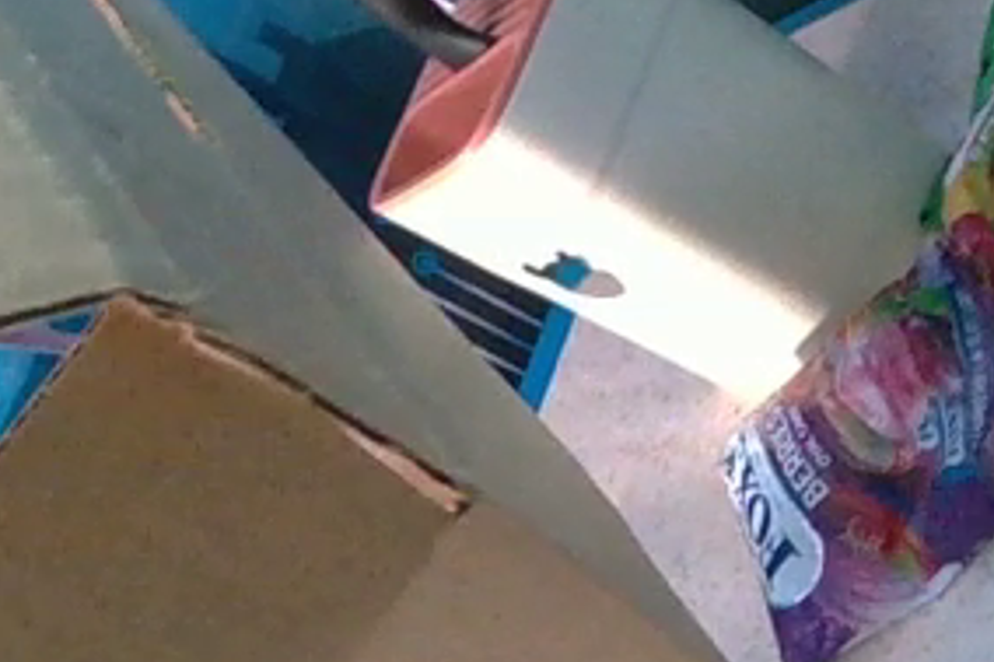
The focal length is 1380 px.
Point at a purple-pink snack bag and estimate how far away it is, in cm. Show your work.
Pixel: (897, 453)
Opposite edges: (801, 372), (979, 551)
Span in the image = sqrt((979 - 801)**2 + (551 - 372)**2) = 252 px
Actual span ~ 9.5 cm
Depth = focal length * actual span / span in the image = 1380 * 9.5 / 252 = 52.0 cm
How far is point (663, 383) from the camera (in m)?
0.737
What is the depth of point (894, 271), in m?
0.577
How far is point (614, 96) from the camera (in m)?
0.536
